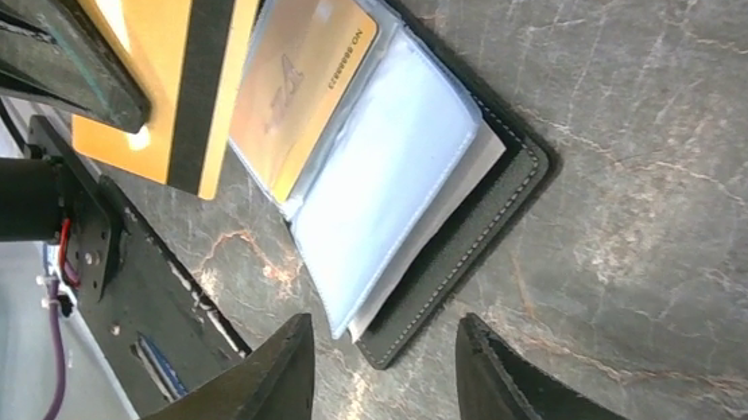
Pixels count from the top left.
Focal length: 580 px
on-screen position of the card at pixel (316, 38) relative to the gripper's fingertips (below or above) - Above
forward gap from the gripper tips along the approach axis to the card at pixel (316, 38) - 5 in
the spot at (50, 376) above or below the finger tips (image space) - Below
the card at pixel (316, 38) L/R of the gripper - Left
